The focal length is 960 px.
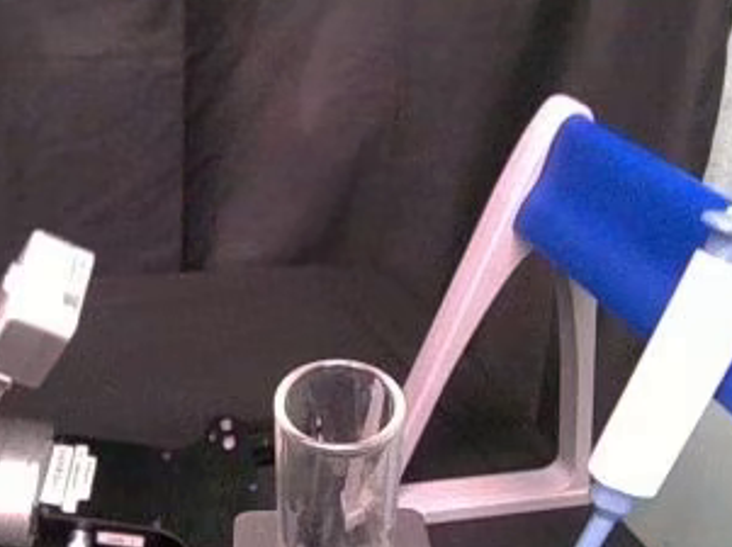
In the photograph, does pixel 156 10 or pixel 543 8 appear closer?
pixel 156 10

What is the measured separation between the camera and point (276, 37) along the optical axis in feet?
2.609

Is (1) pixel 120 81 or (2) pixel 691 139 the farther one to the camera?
(2) pixel 691 139

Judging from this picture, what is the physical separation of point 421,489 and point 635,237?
9.77 inches

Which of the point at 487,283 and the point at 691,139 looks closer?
the point at 487,283

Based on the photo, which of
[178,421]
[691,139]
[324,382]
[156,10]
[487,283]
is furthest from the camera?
[691,139]

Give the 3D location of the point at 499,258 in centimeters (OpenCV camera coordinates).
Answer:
(7.3, -0.8, 54.4)

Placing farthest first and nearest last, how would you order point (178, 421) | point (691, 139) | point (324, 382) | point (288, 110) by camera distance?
point (691, 139), point (288, 110), point (178, 421), point (324, 382)

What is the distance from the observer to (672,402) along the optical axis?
387 mm

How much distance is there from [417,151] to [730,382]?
1.690 ft

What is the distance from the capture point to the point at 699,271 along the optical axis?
375 mm

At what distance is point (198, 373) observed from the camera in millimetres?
728

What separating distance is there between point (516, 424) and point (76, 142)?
415mm

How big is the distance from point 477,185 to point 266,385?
0.965ft

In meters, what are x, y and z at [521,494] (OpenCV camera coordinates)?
(0.100, 0.144, 0.646)

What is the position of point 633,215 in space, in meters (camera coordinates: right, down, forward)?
(0.122, -0.027, 0.458)

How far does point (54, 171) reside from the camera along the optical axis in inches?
30.58

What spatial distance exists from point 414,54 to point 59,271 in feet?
1.842

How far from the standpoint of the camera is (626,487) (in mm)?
401

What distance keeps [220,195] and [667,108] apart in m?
0.408

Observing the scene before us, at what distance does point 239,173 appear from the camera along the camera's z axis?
847 mm

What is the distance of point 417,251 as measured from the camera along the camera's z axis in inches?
36.40

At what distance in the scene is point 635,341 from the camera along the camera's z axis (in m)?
0.974
